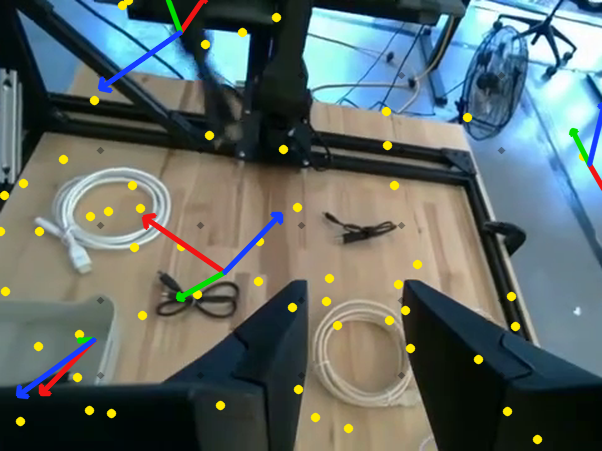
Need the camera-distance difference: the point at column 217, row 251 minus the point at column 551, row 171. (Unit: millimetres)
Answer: Roughly -1734 mm
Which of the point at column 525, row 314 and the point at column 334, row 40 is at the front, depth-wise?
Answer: The point at column 525, row 314
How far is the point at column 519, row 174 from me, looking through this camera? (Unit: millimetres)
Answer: Roughly 2247 mm
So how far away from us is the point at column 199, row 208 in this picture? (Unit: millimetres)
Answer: Roughly 630 mm
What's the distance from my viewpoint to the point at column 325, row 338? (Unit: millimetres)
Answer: Roughly 530 mm
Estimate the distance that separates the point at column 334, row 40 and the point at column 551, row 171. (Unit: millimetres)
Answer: Roughly 1603 mm
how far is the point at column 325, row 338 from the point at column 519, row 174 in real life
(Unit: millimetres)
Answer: Roughly 2150 mm
